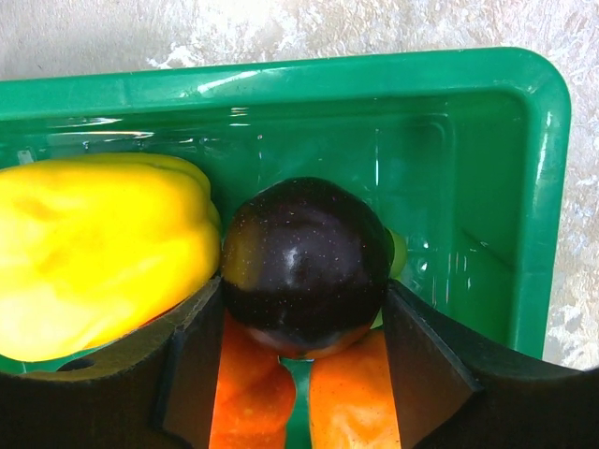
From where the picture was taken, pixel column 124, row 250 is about 5.3 inches away.
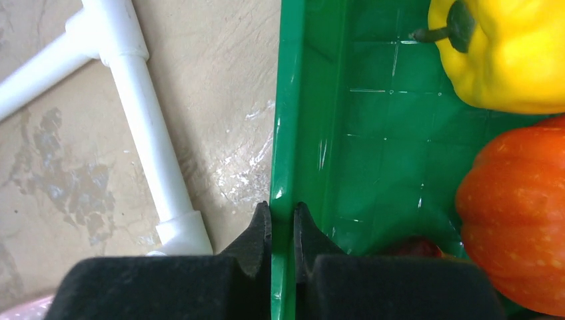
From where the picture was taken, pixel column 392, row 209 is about 6.9 inches away.
